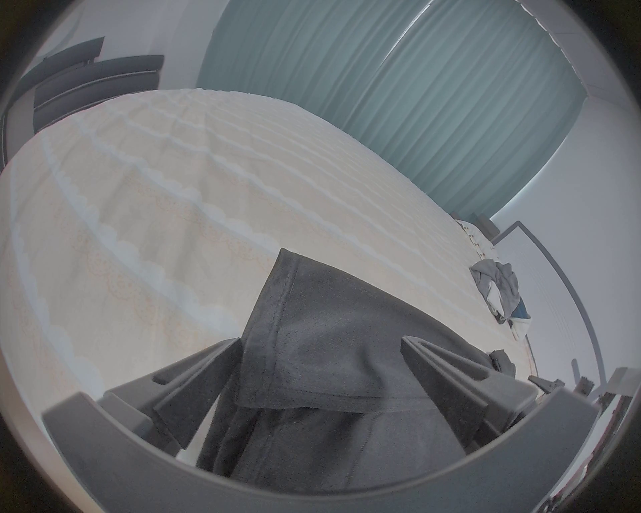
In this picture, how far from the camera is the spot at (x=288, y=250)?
152 mm

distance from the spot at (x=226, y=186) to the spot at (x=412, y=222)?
421 mm

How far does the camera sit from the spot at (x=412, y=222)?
412 mm

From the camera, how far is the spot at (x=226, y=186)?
163 mm

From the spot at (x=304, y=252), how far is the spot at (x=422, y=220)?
481 mm

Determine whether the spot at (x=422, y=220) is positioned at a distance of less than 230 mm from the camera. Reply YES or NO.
NO

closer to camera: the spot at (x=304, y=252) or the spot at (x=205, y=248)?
the spot at (x=205, y=248)

